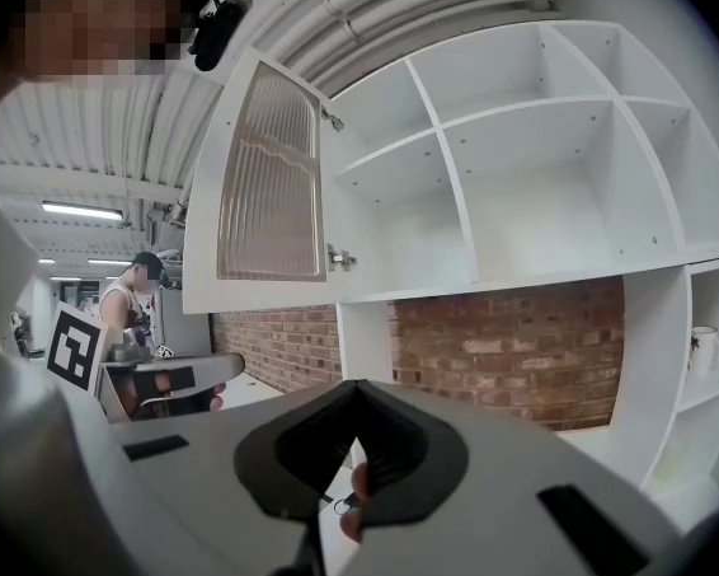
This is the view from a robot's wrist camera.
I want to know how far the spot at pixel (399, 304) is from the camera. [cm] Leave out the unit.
67.0
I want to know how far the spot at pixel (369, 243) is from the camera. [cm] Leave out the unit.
54.9
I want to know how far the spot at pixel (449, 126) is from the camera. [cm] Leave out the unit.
29.3
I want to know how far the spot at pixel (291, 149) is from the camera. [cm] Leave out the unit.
34.6
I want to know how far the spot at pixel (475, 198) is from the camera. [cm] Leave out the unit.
48.1
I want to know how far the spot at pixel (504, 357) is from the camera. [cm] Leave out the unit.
48.4
